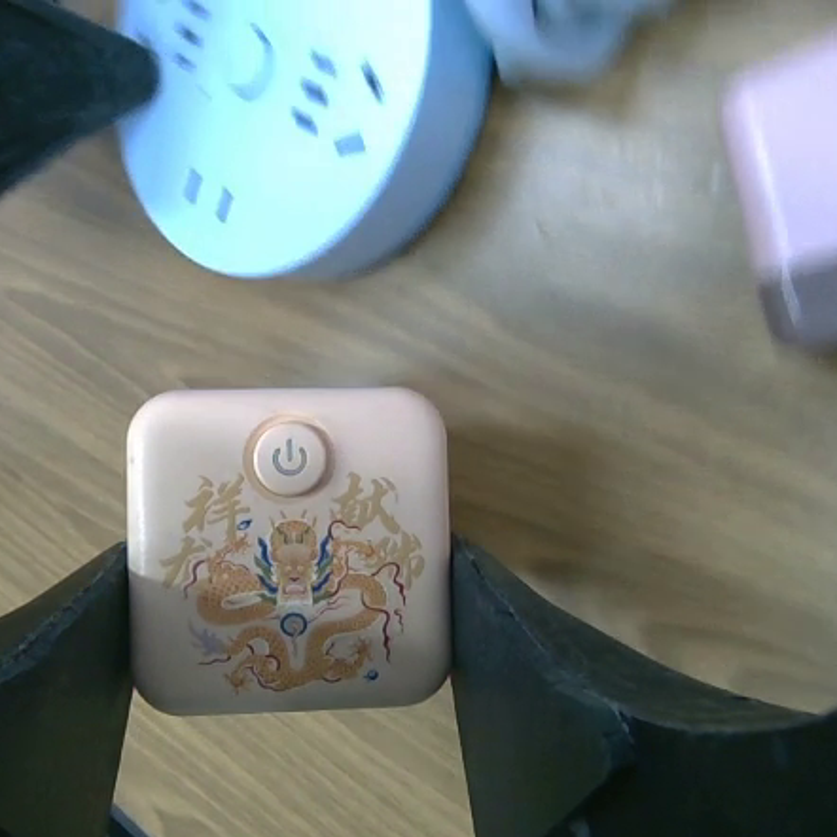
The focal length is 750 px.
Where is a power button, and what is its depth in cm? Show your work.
Pixel: (290, 449)
Endpoints: (252, 459), (326, 459)
Span in the image = 326 − 252 = 74 px
Physical span ≈ 1.2 cm
Distance = focal length × physical span / span in the image = 750 × 1.2 / 74 = 12.2 cm
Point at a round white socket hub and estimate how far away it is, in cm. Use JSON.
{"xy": [303, 141], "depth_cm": 17.0}
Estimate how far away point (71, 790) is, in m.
0.103
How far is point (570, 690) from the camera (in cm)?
7.6
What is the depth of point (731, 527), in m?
0.163
